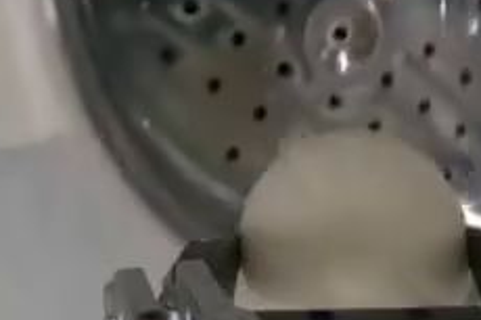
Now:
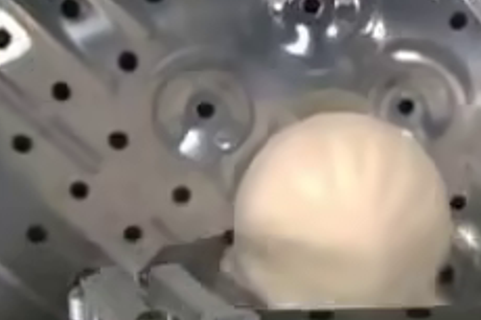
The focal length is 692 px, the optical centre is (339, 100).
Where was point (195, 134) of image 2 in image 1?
[337, 54]
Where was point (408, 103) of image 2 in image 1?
out of view
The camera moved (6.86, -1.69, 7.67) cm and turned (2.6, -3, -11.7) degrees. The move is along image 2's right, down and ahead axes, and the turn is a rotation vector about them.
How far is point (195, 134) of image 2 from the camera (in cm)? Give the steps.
Match in image 1: (337, 54)
Lens distortion: small
Corrected for the turn = (337, 54) rotated by (-2.6, 3, 11.7) degrees = (379, 89)
Disparity in x = 379 − 195 = 184 px
Pixels from centre = 379 − 339 = 40 px
Depth = (focal length × move right − pixels from centre × move ahead) ÷ disparity = (692 × 6.86 − 40 × 7.67) ÷ 184 = (4747.12 − 306.8) ÷ 184 = 4440.32 ÷ 184 = 24.1 cm
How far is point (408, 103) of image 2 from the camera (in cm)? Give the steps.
Match in image 1: out of view, so can't triangulate
Estimated depth ≈ 25.3 cm
